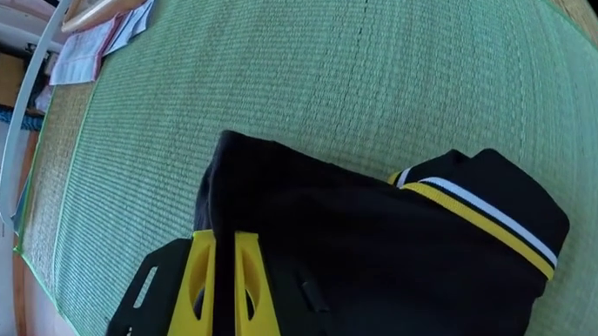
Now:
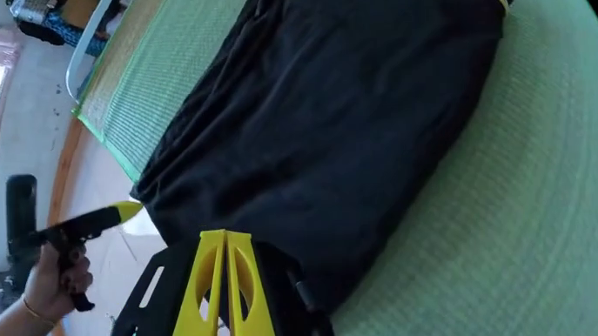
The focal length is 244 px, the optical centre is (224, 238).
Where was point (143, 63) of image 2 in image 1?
[74, 218]
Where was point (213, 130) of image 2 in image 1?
out of view
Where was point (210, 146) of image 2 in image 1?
out of view
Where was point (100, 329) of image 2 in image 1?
out of view
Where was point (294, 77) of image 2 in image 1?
out of view
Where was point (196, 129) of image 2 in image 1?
out of view
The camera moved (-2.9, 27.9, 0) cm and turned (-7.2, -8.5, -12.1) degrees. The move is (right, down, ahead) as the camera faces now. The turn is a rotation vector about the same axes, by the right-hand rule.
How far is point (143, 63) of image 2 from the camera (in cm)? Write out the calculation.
Match in image 1: (74, 218)
Lens distortion: too large to triangulate
Depth: about 51.4 cm
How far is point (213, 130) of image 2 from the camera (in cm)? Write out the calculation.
Match in image 1: out of view, so can't triangulate
Depth: about 31.0 cm
